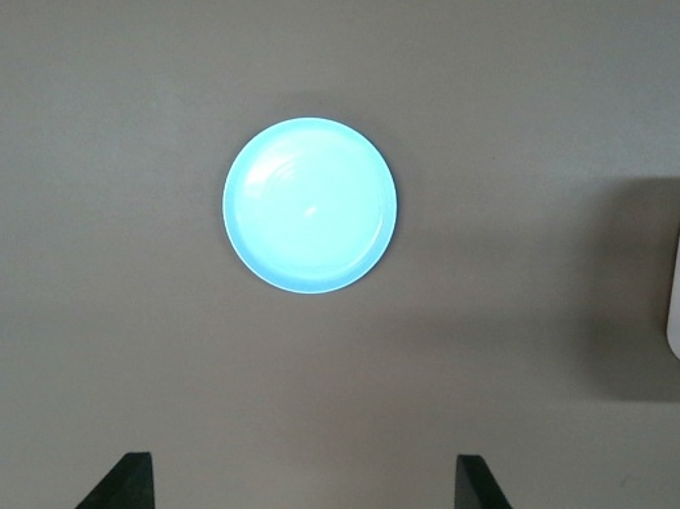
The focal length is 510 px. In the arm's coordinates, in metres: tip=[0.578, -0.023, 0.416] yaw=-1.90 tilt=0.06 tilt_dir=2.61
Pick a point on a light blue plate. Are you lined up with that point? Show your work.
Light blue plate: pixel (310, 195)
Spot straight below the gripper: (331, 293)
Offset right in the picture ≈ -0.020 m
Offset up in the picture ≈ 0.106 m
Picture right, in the arm's axes = (cos(yaw), sin(yaw)) = (cos(-1.90), sin(-1.90)) = (-0.323, -0.946)
Picture up, in the arm's axes = (-sin(yaw), cos(yaw)) = (0.946, -0.323)
Move = offset right × picture right + offset up × picture up = -0.020 × (-0.323, -0.946) + 0.106 × (0.946, -0.323) = (0.107, -0.015) m
Target = tip + move = (0.578, -0.023) + (0.107, -0.015) = (0.685, -0.038) m
Length of the move = √(0.107² + (-0.015)²) = 0.108 m
Lined up (within 0.02 m)? 0.108 ≥ 0.02, so no
